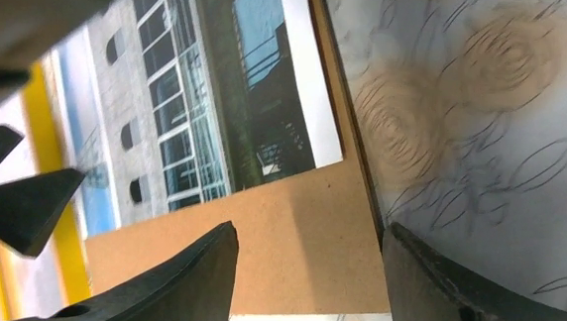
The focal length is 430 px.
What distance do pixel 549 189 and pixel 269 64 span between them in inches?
4.65

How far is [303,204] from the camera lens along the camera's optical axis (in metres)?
0.176

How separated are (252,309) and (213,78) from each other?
115mm

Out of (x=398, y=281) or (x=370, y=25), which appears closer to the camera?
(x=398, y=281)

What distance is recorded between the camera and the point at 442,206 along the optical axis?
135 mm

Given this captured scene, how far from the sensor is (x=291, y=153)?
179mm

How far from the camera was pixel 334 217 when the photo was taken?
165 mm

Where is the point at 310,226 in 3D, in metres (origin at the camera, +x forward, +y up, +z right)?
(0.175, -0.027, 0.011)

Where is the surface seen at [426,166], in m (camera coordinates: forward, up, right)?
(0.138, -0.002, 0.047)

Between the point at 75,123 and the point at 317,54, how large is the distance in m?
0.271

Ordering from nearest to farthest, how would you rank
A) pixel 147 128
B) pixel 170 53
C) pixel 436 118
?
pixel 436 118 → pixel 170 53 → pixel 147 128

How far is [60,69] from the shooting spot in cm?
38.5

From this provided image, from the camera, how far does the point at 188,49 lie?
0.758 ft

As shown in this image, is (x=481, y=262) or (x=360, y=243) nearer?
(x=481, y=262)

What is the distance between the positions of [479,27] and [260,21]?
9.5cm

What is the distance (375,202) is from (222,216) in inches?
3.67

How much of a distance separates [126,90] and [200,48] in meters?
0.091

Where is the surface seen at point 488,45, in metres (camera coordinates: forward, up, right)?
(0.121, 0.033, 0.059)

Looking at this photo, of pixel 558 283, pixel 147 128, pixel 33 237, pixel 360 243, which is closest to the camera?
pixel 558 283

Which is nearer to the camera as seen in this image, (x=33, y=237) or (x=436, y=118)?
(x=436, y=118)

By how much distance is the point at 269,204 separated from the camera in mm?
192

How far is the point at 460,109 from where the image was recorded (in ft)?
0.422

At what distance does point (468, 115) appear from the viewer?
0.127 m
